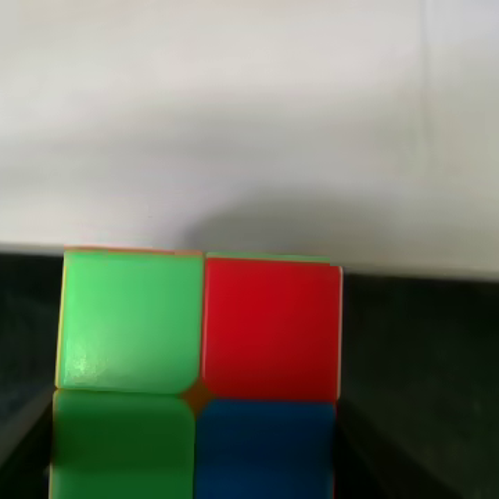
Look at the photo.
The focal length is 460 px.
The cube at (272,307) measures 2.4 centimeters across.
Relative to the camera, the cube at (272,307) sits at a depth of 8.1 centimeters.
